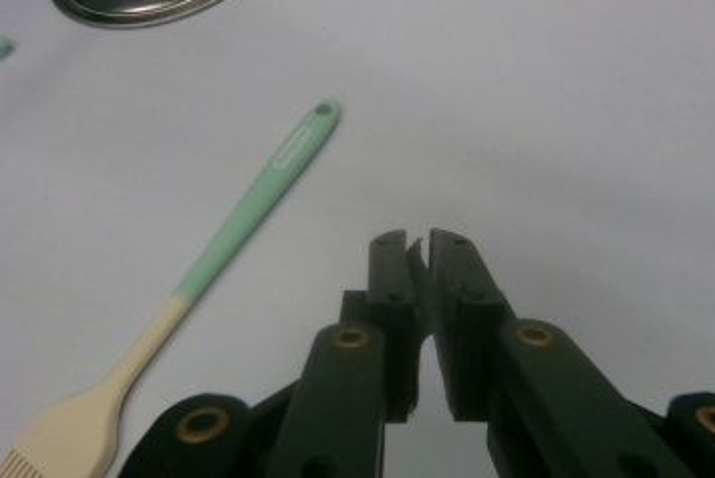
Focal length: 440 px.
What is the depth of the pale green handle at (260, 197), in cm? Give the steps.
Physical span ≈ 11.1 cm
Edges: (183, 297), (335, 101)
Span in the image = √((335 - 183)² + (297 - 101)²) = 248 px
Distance from the camera = focal length · physical span / span in the image = 440 · 11.1 / 248 = 19.7 cm
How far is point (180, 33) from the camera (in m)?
0.250
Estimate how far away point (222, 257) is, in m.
0.178
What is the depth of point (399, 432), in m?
0.147
